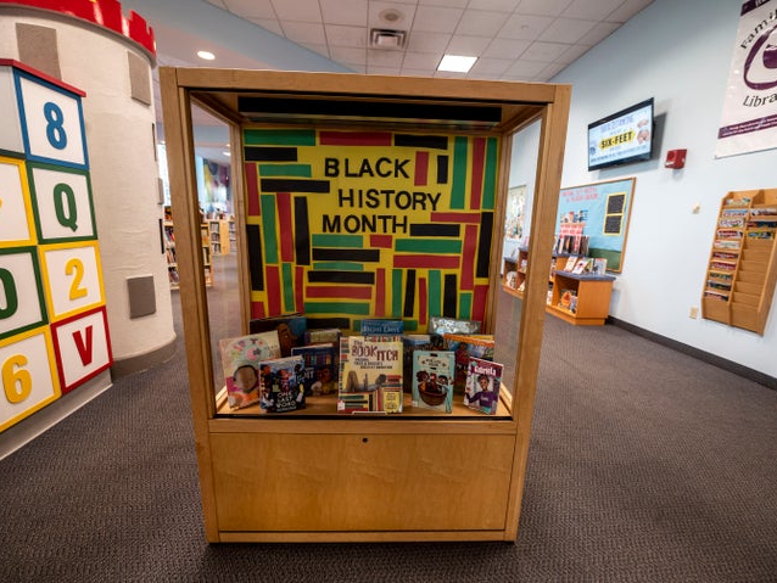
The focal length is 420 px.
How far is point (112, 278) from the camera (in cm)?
265.7
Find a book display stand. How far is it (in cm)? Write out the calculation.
Position in the image: (355, 261)
Opposite edges: (365, 78), (365, 538)
Span in the image = 538 - 78 = 460 px
Real span ≈ 161.9 cm
Distance from the camera = focal length × real span / span in the image = 420 × 161.9 / 460 = 147.8 cm
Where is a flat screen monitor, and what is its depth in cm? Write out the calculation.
Position in the image: (621, 136)
Opposite edges: (590, 161), (652, 113)
Span in the image = √((652 - 590)² + (161 - 113)²) = 78 px
Real span ≈ 79.8 cm
Distance from the camera = focal length × real span / span in the image = 420 × 79.8 / 78 = 429.7 cm
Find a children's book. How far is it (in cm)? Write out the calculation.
Position in the image: (246, 365)
Opposite edges: (232, 408), (256, 334)
Span in the image = √((256 - 232)² + (408 - 334)²) = 78 px
Real span ≈ 26.9 cm
Distance from the camera = focal length × real span / span in the image = 420 × 26.9 / 78 = 144.8 cm
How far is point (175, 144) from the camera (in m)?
1.217
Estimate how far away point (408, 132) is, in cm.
147.4
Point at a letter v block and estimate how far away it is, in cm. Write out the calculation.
Position in the image: (82, 347)
Opposite edges: (68, 391), (93, 310)
Span in the image = √((93 - 68)² + (391 - 310)²) = 85 px
Real span ≈ 47.0 cm
Distance from the camera = focal length × real span / span in the image = 420 × 47.0 / 85 = 232.2 cm
